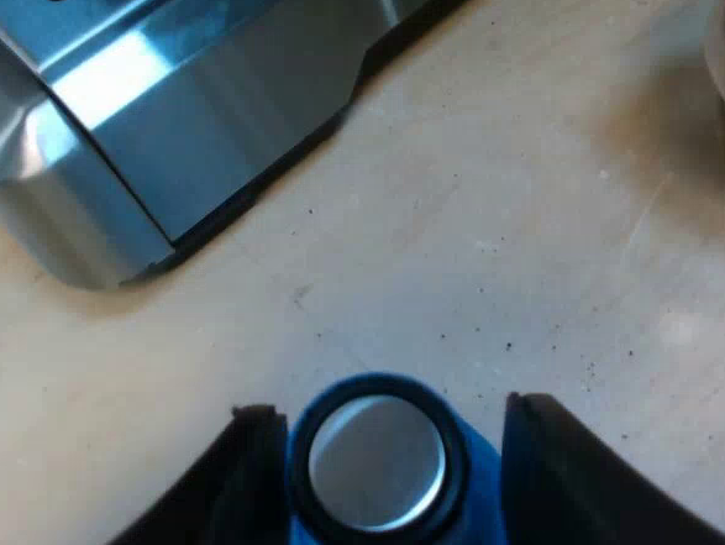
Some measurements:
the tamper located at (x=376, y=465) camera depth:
96 mm
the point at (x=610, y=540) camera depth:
75 mm
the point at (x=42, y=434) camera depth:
172 mm
